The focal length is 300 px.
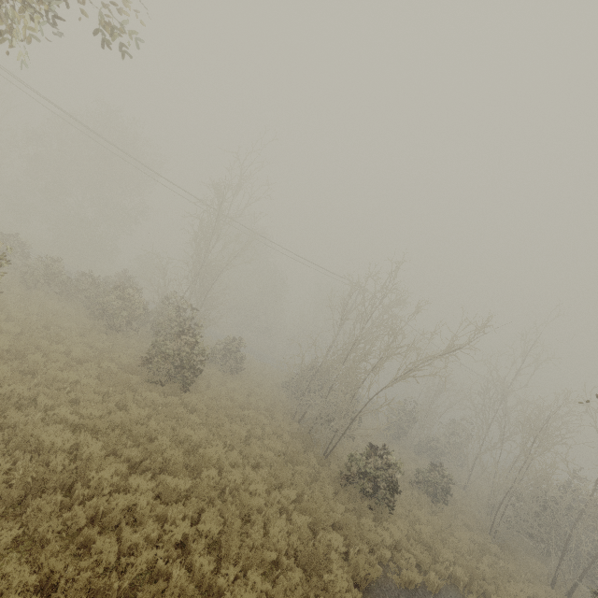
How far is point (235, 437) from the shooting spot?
12.1 m

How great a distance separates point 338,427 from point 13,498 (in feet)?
37.2

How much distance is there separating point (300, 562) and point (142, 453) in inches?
200

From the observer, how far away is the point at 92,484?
255 inches

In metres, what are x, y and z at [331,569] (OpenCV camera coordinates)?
(0.82, 6.86, 7.59)

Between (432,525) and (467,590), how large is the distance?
9.08ft

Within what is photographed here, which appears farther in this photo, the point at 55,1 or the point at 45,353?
the point at 45,353

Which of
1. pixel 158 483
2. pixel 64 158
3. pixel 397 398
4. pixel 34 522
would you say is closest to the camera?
pixel 34 522

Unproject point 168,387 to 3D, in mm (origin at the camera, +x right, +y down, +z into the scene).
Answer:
(-5919, 4010, 13578)

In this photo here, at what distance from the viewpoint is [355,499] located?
1260cm

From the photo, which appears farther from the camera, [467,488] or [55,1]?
[467,488]

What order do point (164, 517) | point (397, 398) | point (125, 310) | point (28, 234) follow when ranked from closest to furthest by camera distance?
point (164, 517) < point (125, 310) < point (28, 234) < point (397, 398)

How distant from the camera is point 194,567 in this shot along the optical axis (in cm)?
607

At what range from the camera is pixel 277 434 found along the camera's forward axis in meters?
15.1

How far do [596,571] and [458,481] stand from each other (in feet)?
26.8

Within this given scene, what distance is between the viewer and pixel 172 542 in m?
6.20

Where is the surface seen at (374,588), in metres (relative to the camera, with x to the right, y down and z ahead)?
(2.13, 8.18, 8.45)

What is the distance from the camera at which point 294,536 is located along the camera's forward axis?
801cm

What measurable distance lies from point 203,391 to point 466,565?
1291 centimetres

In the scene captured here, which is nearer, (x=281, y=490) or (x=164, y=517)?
(x=164, y=517)

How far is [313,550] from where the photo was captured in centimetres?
861

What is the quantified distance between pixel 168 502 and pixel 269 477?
3942 millimetres
